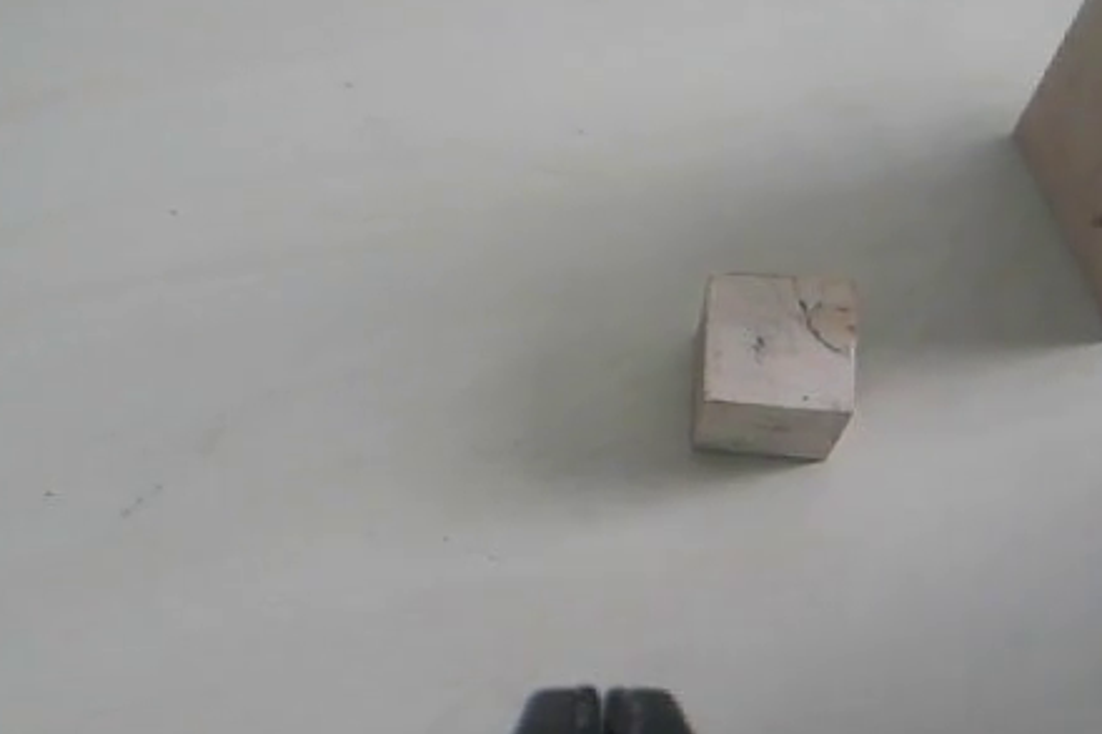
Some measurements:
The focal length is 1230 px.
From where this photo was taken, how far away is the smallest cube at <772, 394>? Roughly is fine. 32 cm.
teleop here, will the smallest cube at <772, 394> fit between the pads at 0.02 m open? No.
